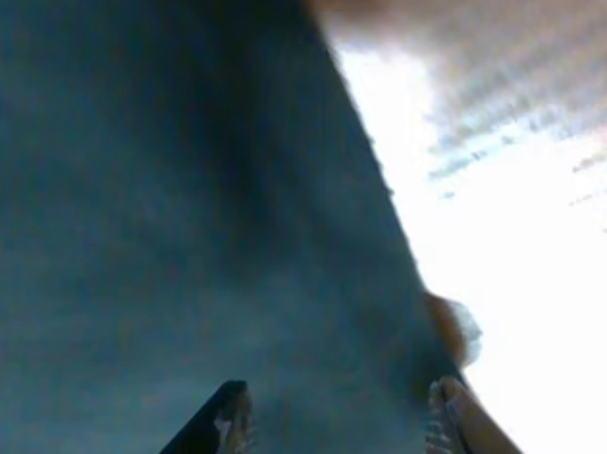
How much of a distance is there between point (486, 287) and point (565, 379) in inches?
1.32

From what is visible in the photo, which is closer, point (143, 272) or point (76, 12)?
point (76, 12)

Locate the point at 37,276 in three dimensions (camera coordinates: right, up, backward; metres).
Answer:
(-0.053, -0.010, -0.128)

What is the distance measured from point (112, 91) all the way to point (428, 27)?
5.2 cm

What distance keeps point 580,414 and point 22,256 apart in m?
0.13

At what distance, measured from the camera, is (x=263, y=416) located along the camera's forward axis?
0.15 metres

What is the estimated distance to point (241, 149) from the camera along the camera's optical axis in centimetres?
10.8

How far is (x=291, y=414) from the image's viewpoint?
14.7 centimetres

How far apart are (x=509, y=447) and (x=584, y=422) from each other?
8.5 centimetres

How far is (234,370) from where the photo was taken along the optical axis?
0.14m

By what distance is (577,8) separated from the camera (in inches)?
3.53

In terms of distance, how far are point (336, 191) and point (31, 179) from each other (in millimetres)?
55

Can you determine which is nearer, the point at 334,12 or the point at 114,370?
the point at 334,12

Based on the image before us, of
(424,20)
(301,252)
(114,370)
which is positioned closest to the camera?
(424,20)

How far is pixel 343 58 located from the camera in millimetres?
97

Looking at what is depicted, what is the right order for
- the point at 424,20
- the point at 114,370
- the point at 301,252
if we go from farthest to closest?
the point at 114,370 > the point at 301,252 > the point at 424,20

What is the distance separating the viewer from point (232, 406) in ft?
0.27

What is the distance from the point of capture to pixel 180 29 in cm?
9.7

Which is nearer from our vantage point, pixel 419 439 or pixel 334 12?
pixel 334 12

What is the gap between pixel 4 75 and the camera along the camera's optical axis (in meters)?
0.10

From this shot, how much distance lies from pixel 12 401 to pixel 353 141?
0.10 m

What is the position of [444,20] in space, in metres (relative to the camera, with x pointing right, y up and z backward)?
(0.021, 0.031, -0.092)

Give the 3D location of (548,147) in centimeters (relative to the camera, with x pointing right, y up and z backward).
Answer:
(4.2, 1.4, -10.3)
